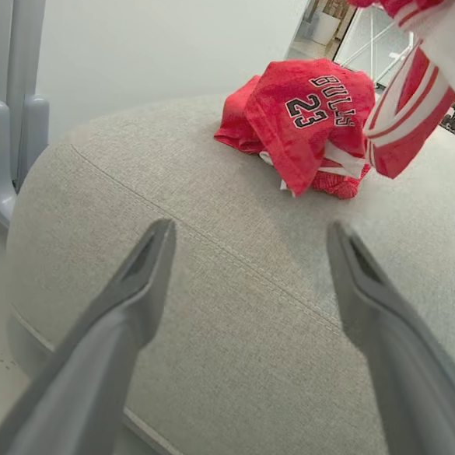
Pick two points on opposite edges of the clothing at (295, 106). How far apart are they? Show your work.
True span ≈ 11.9 cm
Edge pixels: (288, 188), (300, 60)
Span in the image = √((300 − 288)² + (188 − 60)²) = 129 px
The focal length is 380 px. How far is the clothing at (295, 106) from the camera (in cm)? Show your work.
Depth = focal length × true span / span in the image = 380 × 11.9 / 129 = 35.1 cm
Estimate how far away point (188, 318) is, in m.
0.305
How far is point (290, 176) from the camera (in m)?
0.342
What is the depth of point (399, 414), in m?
0.063
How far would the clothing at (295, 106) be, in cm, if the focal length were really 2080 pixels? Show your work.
Depth = focal length × true span / span in the image = 2080 × 11.9 / 129 = 191.9 cm
